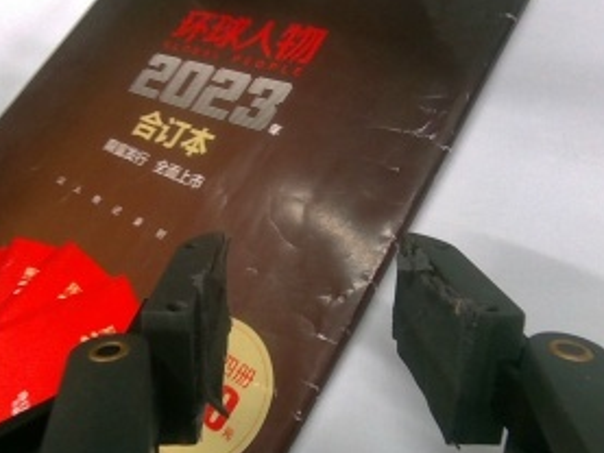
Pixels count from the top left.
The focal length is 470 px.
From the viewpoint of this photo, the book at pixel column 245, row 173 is one hundred sixty-five millimetres away.
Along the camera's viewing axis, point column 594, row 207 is one hundred twenty-six millimetres out.
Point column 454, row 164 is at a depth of one hundred forty-four millimetres.
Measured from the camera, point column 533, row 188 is one hundred thirty-three millimetres away.
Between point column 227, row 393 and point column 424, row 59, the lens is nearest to point column 227, row 393.
